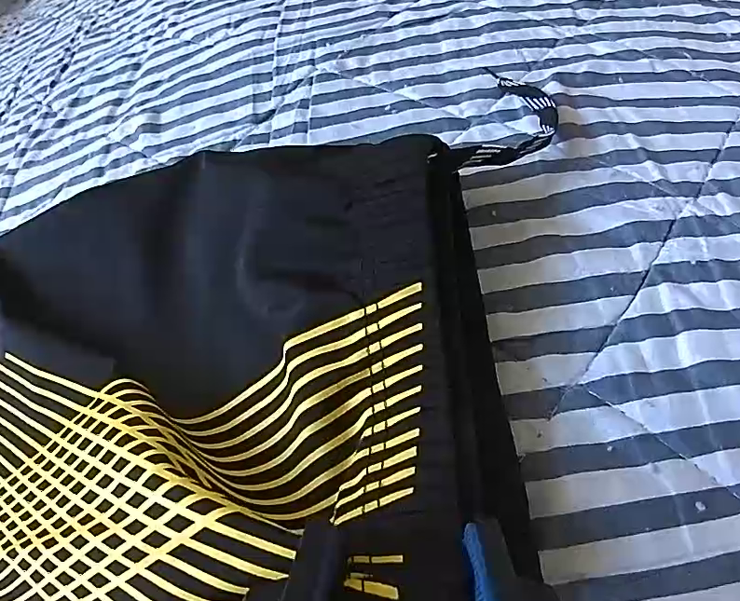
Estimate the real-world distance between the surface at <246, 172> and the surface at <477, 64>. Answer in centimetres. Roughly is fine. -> 14
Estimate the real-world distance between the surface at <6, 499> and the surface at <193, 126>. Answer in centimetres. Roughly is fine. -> 23
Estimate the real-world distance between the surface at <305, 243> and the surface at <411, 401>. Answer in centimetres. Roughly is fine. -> 8
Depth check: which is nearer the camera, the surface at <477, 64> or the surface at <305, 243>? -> surface at <305, 243>
